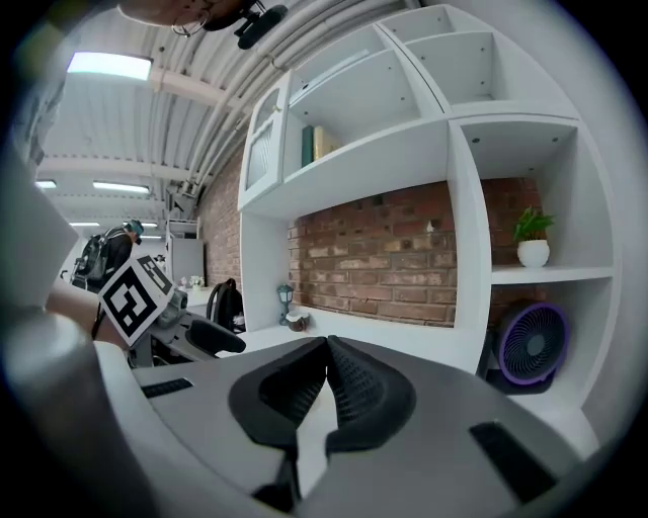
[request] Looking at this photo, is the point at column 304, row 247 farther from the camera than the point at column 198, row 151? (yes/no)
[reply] No.
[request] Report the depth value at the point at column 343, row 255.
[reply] 67.4 cm.
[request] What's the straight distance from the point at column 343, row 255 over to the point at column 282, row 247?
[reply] 31.8 cm.
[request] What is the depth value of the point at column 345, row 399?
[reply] 7.4 cm.
